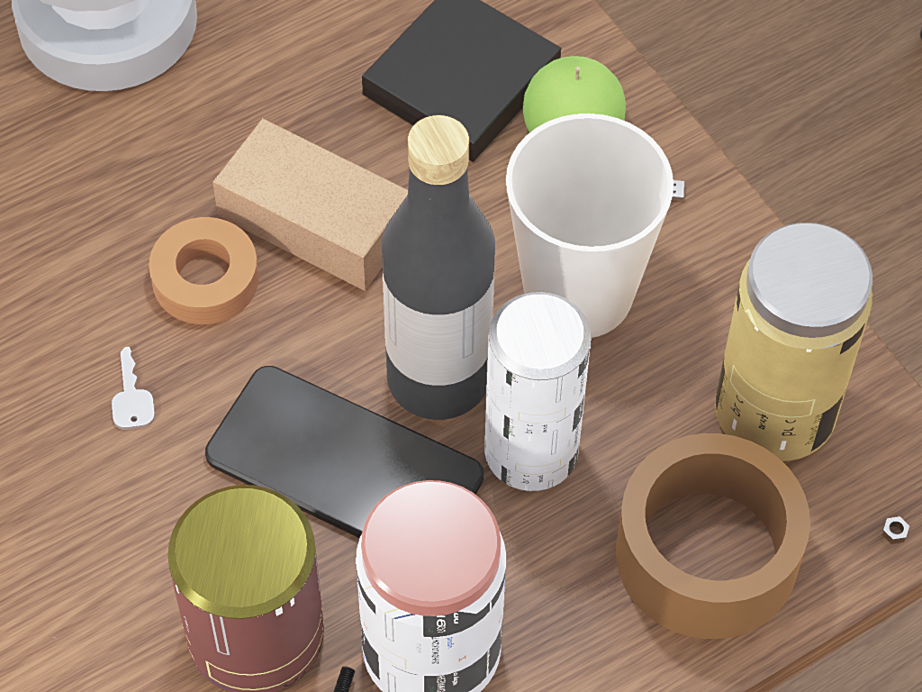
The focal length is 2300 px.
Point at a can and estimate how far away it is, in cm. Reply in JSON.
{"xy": [536, 390], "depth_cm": 119.1}
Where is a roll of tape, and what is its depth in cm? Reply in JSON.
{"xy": [192, 247], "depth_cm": 136.0}
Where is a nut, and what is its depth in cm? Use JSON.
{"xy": [896, 523], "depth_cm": 128.2}
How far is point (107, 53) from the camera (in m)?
1.41
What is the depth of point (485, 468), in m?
1.30
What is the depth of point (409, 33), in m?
1.43
